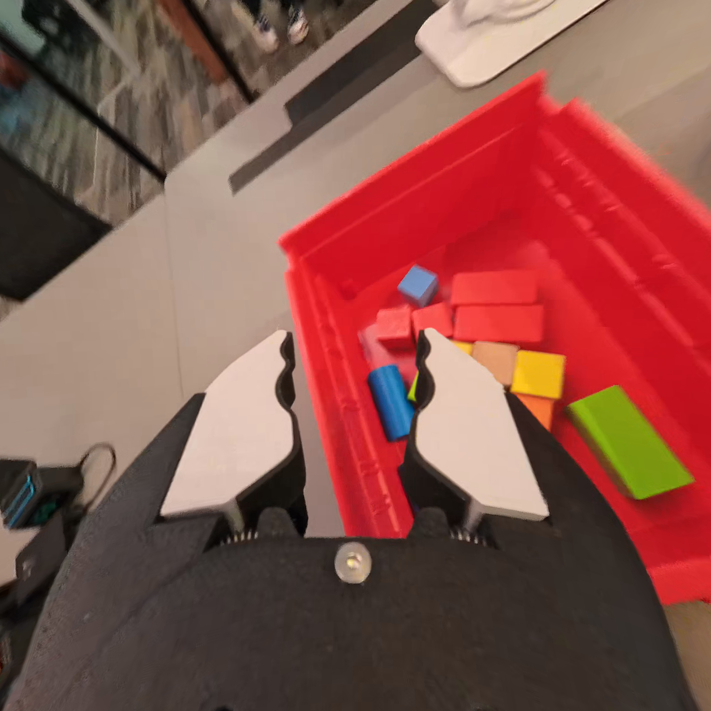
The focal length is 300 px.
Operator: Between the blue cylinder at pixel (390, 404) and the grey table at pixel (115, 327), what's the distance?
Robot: I'd say 51.5 centimetres.
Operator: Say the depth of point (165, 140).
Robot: Maybe 220.6 centimetres.
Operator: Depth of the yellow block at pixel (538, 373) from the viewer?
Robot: It's about 20.7 centimetres away.
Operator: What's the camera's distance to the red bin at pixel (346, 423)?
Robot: Its depth is about 20.4 centimetres.
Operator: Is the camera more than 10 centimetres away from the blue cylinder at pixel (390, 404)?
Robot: Yes.
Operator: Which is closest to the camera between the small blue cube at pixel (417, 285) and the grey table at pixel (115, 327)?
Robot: The small blue cube.
